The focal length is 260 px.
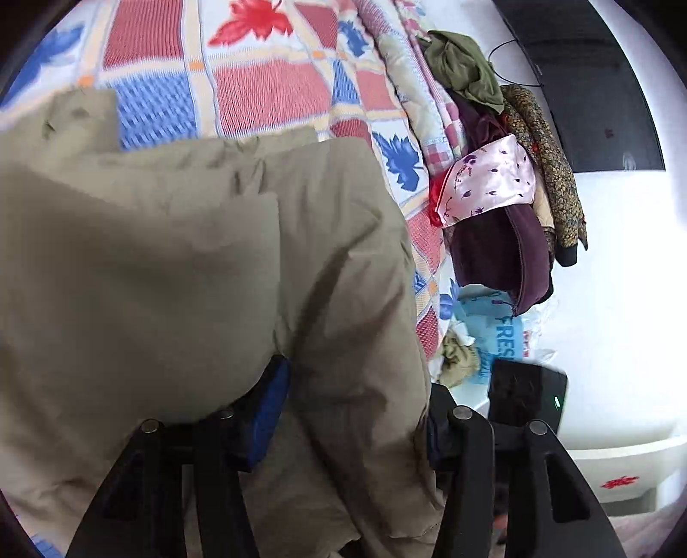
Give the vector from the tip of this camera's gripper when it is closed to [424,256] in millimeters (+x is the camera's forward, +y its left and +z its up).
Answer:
(273, -124, 93)

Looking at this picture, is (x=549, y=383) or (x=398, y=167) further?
(x=398, y=167)

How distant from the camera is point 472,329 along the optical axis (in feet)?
2.476

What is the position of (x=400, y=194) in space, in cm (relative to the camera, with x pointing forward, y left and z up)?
(40.8, -9.0, 16.2)

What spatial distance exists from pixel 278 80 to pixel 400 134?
0.288m

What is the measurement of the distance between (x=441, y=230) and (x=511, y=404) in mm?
408

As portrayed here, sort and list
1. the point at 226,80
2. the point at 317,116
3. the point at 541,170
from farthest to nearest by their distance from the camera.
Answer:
the point at 541,170 > the point at 317,116 > the point at 226,80

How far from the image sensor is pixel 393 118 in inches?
16.75

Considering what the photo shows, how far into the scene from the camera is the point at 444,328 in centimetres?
42.0

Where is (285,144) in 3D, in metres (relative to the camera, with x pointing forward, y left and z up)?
(0.198, 0.051, 0.128)

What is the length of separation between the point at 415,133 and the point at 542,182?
1.086 ft

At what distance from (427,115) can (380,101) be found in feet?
0.350

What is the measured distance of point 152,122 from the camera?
12.4cm

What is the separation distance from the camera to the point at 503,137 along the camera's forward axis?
15.73 inches

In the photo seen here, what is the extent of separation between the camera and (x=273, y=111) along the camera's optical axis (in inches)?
8.80

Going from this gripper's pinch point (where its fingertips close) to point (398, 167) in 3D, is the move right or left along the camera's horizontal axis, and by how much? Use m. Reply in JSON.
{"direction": "right", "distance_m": 0.092}

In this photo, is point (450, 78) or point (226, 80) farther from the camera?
point (450, 78)

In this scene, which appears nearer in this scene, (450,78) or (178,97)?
(178,97)

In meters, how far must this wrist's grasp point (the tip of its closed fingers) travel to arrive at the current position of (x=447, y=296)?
0.356

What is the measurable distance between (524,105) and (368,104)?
1.288ft

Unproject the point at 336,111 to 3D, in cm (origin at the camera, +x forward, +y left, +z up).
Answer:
(27.8, 1.1, 22.9)

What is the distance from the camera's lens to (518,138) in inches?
16.93

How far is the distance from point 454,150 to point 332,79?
30.4cm

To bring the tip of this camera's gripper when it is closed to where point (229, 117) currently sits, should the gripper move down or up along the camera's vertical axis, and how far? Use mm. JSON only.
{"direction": "up", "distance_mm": 201}

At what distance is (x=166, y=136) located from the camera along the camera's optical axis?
136 millimetres

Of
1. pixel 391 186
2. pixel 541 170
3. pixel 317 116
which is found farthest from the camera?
pixel 541 170

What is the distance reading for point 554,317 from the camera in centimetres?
71.8
